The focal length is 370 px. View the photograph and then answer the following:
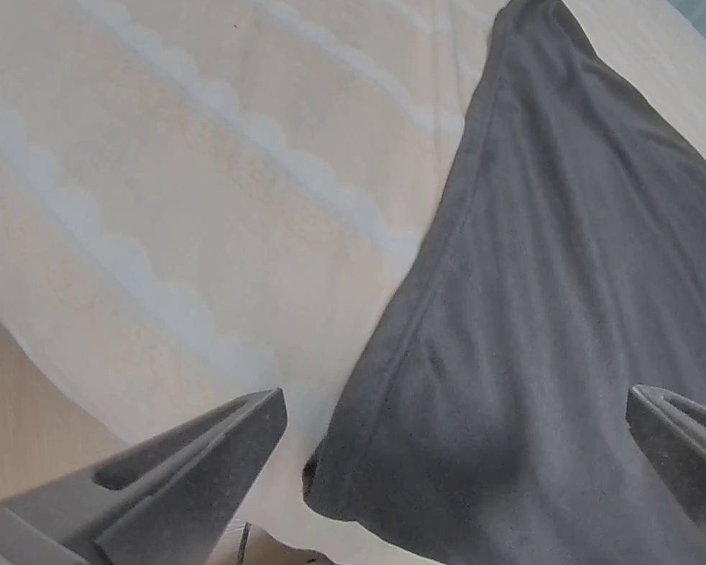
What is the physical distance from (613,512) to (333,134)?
223 mm

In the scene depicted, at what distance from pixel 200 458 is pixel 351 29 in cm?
22.5

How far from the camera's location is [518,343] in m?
0.151

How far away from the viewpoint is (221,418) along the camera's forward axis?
0.089m

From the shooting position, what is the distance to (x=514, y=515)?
13.2cm

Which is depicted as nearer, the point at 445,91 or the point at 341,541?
the point at 341,541

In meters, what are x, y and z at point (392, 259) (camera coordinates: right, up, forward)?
(0.016, 0.009, 0.158)

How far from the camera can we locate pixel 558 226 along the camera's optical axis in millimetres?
179

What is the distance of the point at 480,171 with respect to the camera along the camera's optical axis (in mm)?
178

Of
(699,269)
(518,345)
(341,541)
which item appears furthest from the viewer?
(699,269)

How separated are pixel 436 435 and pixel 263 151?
0.440 ft

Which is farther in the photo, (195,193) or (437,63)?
(437,63)

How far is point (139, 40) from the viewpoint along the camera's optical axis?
6.24 inches

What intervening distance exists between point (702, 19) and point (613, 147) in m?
1.536

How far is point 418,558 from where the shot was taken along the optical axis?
0.434 feet

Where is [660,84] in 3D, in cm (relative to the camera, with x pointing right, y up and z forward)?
(38.2, 24.5, 32.4)

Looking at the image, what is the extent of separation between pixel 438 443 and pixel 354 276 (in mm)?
71

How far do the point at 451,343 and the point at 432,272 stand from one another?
3.1 centimetres

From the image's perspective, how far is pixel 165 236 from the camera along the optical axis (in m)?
0.138

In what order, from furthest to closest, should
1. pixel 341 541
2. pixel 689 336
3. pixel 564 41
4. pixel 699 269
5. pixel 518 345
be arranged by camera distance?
pixel 564 41, pixel 699 269, pixel 689 336, pixel 518 345, pixel 341 541

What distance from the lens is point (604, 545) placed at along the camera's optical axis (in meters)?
0.132

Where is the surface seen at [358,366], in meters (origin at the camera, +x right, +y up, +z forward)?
(0.001, -0.031, 0.140)

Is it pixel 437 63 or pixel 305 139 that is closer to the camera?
pixel 305 139
